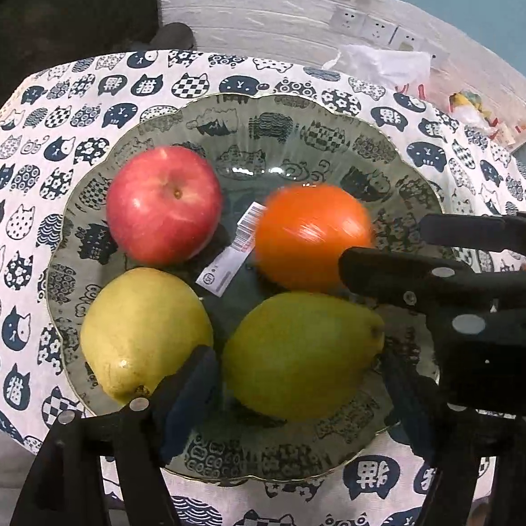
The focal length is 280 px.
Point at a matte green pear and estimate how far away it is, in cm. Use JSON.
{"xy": [299, 355], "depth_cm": 9.5}
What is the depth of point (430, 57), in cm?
52.5
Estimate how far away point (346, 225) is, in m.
0.134
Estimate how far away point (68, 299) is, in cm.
12.8
